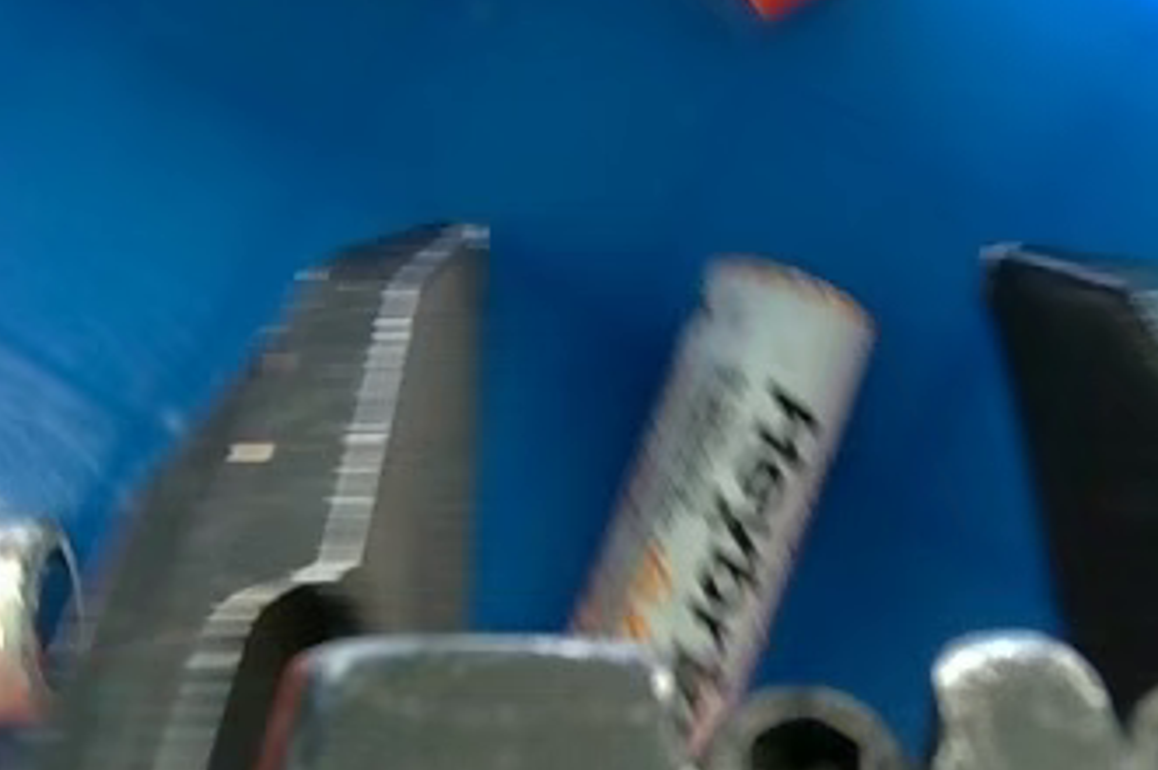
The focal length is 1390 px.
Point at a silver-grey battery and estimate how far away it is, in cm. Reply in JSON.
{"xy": [746, 467], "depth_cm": 10.5}
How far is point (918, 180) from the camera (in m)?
0.11
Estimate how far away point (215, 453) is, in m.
0.07
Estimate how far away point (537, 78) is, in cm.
11.3
